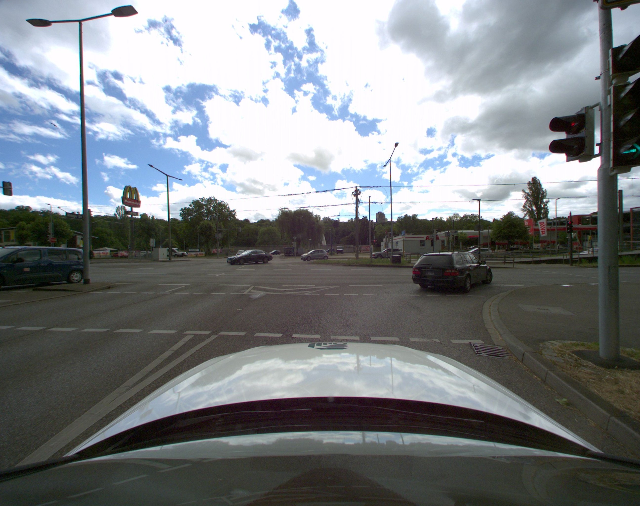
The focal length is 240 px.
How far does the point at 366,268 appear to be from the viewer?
18.1m

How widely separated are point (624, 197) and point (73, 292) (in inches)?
1748

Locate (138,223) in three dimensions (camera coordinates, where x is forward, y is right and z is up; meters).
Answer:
(48.25, -37.52, 5.50)

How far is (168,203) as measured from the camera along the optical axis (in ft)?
102

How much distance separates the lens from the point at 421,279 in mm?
8552

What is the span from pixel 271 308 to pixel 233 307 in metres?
1.10

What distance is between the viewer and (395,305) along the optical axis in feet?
22.7

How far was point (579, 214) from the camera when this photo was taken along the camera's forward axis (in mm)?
78410

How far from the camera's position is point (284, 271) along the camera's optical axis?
55.9ft

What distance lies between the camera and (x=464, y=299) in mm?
7538

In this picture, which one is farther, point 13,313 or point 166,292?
point 166,292

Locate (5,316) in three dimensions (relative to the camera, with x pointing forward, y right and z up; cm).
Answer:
(578, -769, -155)

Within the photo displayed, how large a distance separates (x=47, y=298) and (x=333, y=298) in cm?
962

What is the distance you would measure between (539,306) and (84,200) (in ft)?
55.1

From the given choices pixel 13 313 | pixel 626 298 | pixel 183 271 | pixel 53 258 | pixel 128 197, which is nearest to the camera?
pixel 13 313

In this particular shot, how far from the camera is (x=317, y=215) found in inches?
3117

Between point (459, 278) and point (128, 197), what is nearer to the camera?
point (459, 278)

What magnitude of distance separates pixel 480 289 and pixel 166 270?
20.6 meters

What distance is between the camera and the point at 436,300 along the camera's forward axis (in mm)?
7338

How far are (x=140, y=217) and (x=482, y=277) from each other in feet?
196

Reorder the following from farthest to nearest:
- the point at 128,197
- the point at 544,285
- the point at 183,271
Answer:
1. the point at 128,197
2. the point at 183,271
3. the point at 544,285

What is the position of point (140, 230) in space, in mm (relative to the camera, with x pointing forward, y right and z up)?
(48373, -37166, 4176)

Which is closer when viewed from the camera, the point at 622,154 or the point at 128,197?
the point at 622,154
